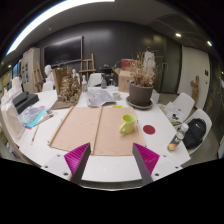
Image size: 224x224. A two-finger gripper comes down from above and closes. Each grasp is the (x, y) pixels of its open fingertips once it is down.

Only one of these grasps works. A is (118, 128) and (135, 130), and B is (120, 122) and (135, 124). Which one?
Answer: B

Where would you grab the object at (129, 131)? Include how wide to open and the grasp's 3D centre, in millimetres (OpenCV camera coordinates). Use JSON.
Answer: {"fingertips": [[120, 122], [135, 125]], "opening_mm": 90, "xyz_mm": [89, 74, 495]}

